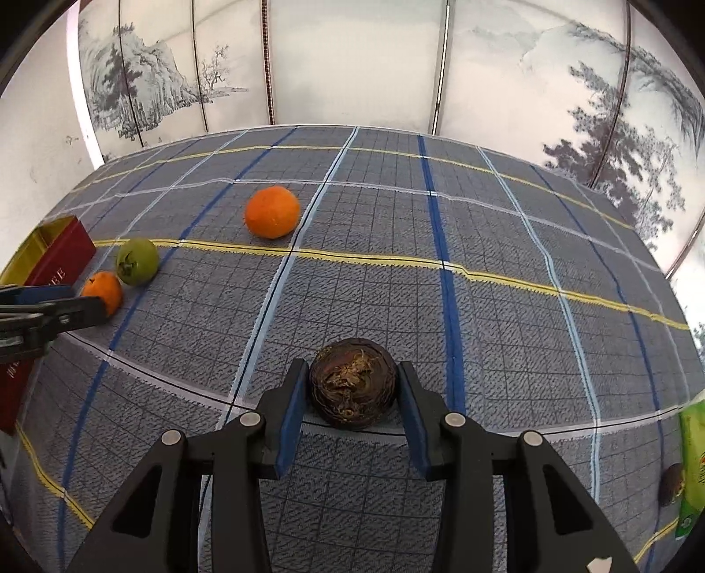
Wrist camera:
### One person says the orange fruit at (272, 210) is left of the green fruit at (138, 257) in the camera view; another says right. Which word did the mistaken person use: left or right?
left

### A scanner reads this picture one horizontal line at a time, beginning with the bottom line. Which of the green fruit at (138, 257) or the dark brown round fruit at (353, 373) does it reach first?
the dark brown round fruit

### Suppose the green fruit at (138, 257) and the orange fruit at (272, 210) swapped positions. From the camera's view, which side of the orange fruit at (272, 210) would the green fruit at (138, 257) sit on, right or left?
right

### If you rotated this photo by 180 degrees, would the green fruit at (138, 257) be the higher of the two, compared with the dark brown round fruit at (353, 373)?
no

